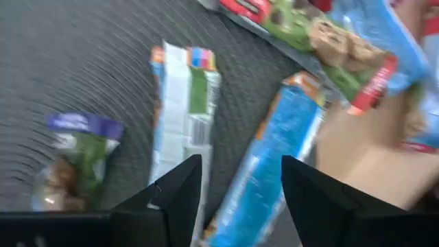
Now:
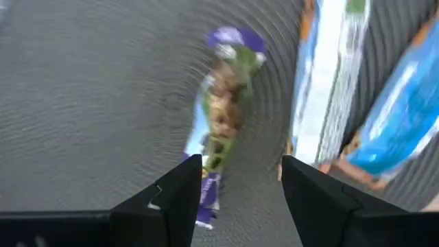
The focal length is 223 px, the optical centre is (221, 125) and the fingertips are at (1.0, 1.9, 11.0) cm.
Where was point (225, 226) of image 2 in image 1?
out of view
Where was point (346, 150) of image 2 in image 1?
[204, 234]
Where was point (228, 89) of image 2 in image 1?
[64, 182]
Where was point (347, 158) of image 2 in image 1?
[205, 244]
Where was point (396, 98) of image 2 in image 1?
[245, 184]
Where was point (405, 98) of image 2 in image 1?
[253, 182]
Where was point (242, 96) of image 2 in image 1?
[85, 188]
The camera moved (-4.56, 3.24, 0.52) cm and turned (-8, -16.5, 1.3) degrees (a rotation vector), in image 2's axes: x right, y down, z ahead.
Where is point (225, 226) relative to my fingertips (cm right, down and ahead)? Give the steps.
Same point in image 1: out of view, so can't triangulate
Depth: about 17.8 cm
Right of the camera = (x - centre x) * depth / focal length = (225 - 221) * 17.8 / 223 = 0.3 cm
Down from the camera = (y - centre y) * depth / focal length = (226 - 125) * 17.8 / 223 = 8.1 cm
Offset = (right, down, depth) - fingertips = (0.3, 8.1, 17.8) - (1.0, 1.9, 11.0) = (-0.7, 6.2, 6.8) cm
Between the fingers? no
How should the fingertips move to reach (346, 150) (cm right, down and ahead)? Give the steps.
Same point in image 1: (204, 234)
Lens distortion: small
With the camera's turn undone = (204, 234) rotated by (8, 16.5, -1.3) degrees = (270, 199)
Parallax in x = 270 - 346 = -76 px
Pixels from centre = 270 - 221 = 49 px
Depth = (focal length * move right - pixels from centre * move ahead) / parallax = (223 * (-4.56) - 49 * 0.52) / (-76) = (-1016.88 - 25.48) / (-76) = -1042.36 / (-76) = 13.7 cm
Right of the camera = (x - centre x) * depth / focal length = (346 - 221) * 13.7 / 223 = 7.7 cm
Down from the camera = (y - centre y) * depth / focal length = (150 - 125) * 13.7 / 223 = 1.5 cm
Offset = (right, down, depth) - fingertips = (7.7, 1.5, 13.7) - (1.0, 1.9, 11.0) = (6.7, -0.4, 2.7) cm
Between the fingers? no
